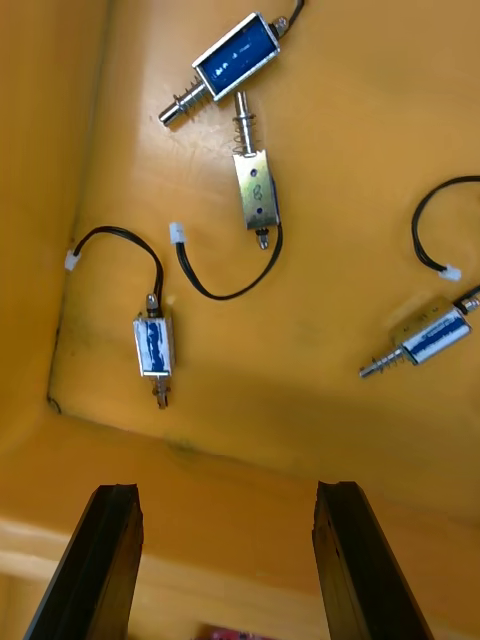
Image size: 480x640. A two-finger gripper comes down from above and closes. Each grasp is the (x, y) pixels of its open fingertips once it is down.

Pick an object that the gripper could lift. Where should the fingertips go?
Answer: [[123, 354], [198, 349]]

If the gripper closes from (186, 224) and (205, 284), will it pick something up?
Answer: No

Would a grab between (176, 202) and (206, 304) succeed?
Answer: Yes

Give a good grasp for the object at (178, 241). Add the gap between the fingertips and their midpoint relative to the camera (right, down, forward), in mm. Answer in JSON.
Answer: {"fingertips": [[168, 267], [224, 243]], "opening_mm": 27, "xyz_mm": [-15, -24, 175]}

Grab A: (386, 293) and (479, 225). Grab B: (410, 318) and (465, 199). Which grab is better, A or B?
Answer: A

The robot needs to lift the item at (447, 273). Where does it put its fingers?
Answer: [[402, 285], [461, 235]]

